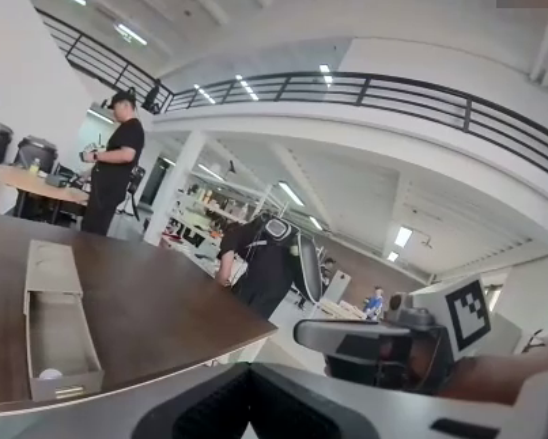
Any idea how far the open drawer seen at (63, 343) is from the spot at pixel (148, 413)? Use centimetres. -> My estimate is 40.0 centimetres.
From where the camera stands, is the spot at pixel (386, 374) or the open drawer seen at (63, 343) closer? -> Looks like the spot at pixel (386, 374).
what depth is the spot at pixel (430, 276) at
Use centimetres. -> Depth: 497.8 centimetres.
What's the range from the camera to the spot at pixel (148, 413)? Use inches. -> Maybe 1.7 inches.
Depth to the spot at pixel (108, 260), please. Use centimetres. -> Looks like 60.2 centimetres.
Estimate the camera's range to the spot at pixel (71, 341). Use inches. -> Approximately 8.9 inches.
